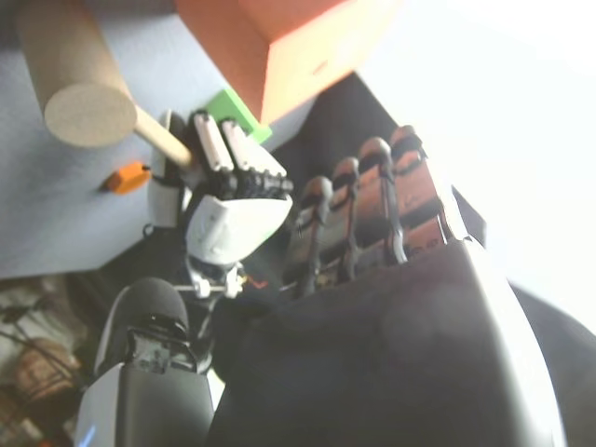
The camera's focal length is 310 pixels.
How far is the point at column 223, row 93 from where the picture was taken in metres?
About 0.373 m from the camera.
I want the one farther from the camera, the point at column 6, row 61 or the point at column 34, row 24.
The point at column 6, row 61 lies farther out.
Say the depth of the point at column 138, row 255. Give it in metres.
0.820 m from the camera.
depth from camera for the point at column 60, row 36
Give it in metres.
Roughly 0.133 m.
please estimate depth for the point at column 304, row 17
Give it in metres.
Approximately 0.137 m.
